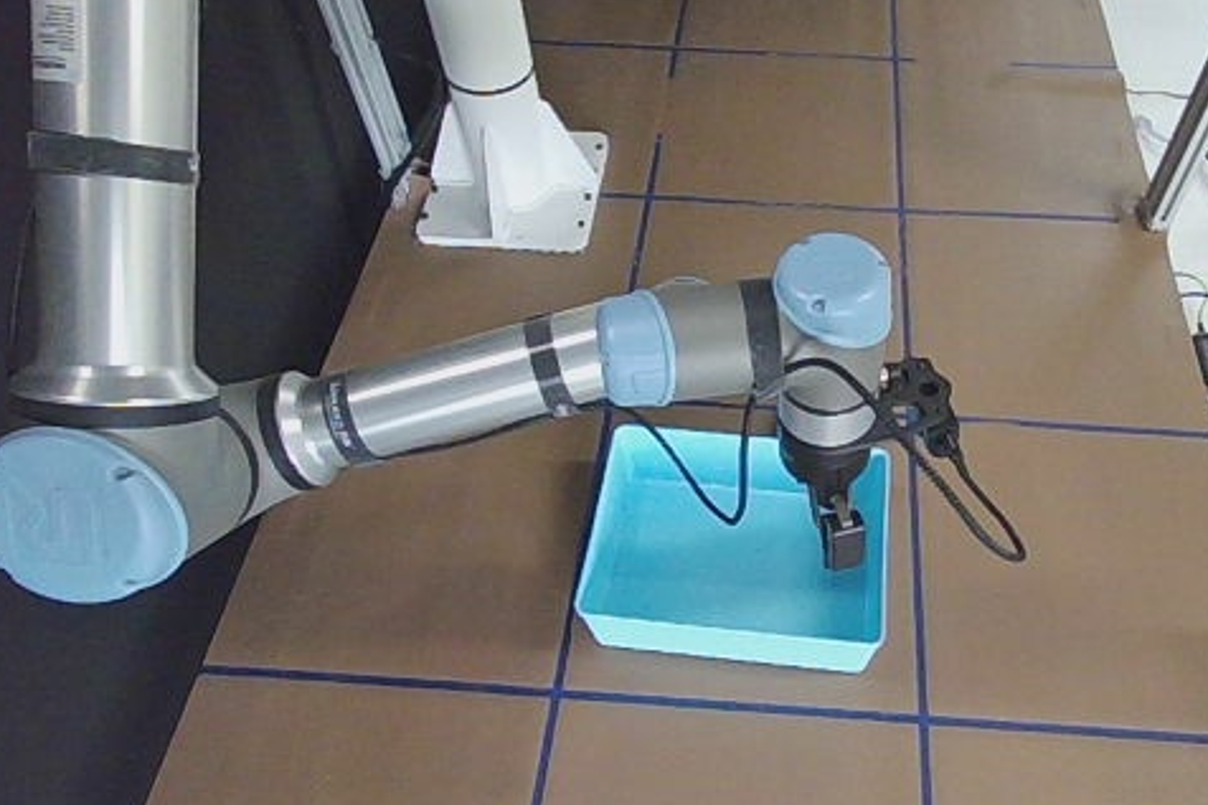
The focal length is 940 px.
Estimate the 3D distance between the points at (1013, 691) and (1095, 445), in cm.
36.5
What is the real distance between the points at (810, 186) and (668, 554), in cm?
69.3
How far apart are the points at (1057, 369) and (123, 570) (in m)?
1.097
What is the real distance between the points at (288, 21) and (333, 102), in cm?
13.6
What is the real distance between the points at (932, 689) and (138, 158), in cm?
86.2
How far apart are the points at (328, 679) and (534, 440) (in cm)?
37.0
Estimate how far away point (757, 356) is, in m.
0.607
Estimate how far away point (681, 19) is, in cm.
177.3
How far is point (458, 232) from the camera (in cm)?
141.5
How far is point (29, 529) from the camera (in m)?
0.562
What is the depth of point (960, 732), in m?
0.998
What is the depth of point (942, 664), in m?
1.042
